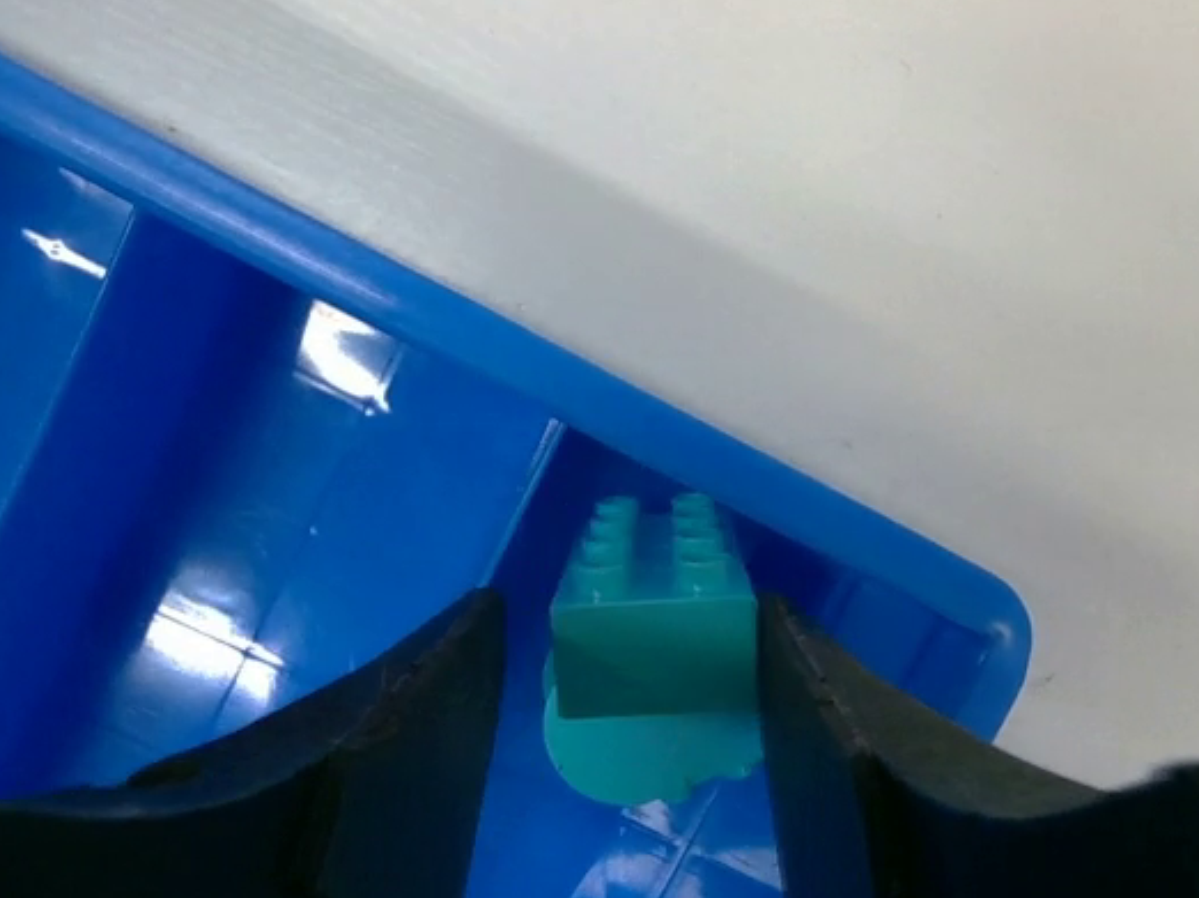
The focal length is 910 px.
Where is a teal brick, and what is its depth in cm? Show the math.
Pixel: (653, 614)
Endpoints: (551, 609), (753, 601)
Size in the image = √((753 - 551)² + (609 - 601)²) = 202 px
True size ≈ 3.0 cm
Depth = focal length · true size / size in the image = 910 · 3.0 / 202 = 13.5 cm
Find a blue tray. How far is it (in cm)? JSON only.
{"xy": [219, 449], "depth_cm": 21.7}
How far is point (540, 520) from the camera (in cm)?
22.6
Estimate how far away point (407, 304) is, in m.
0.14
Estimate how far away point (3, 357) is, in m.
0.21
